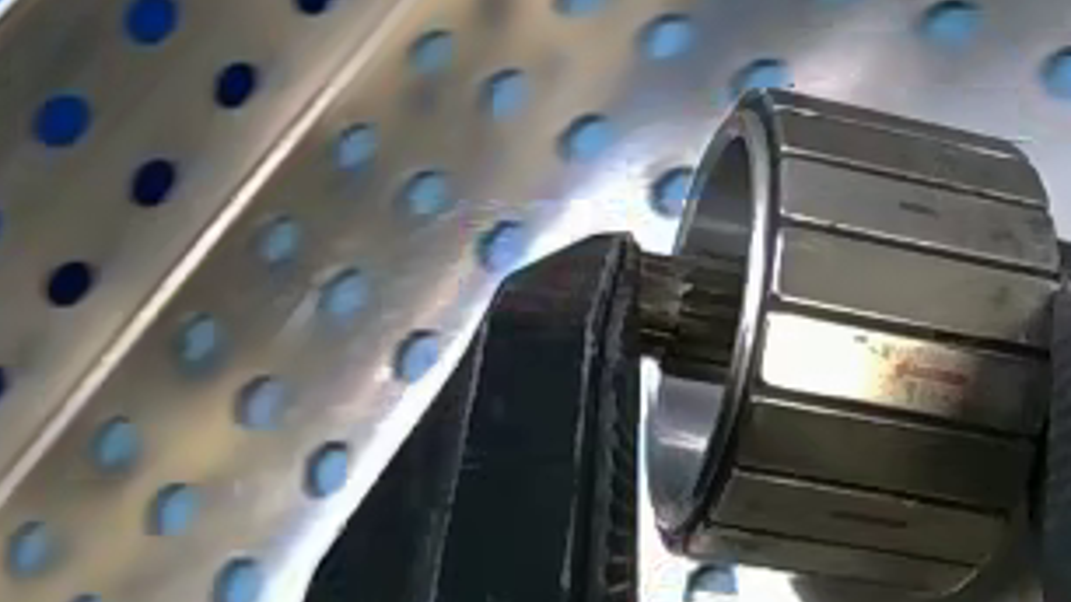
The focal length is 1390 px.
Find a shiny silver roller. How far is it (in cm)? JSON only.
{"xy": [848, 299], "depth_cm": 9.2}
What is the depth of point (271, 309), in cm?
16.7
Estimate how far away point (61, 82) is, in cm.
15.2
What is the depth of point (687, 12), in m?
0.172
